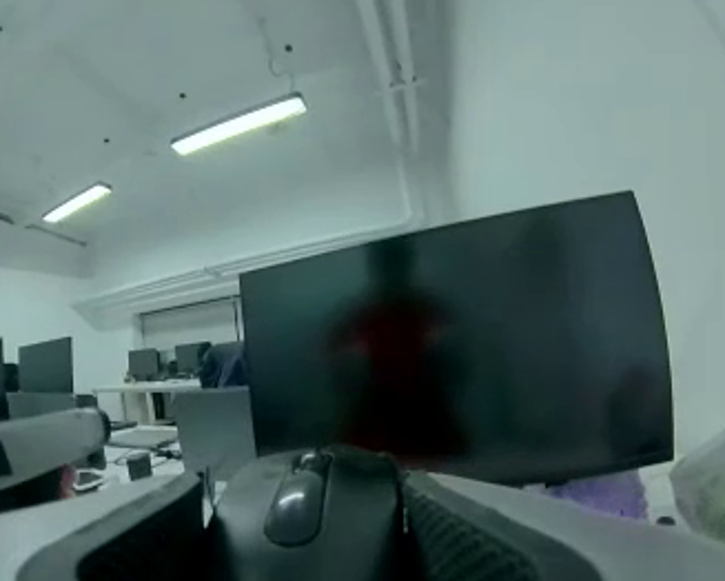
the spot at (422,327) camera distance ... 46 centimeters.
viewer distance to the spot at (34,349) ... 107 centimeters.
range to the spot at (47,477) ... 12 centimeters.
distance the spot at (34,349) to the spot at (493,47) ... 249 centimeters.
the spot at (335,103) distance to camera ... 306 centimeters.
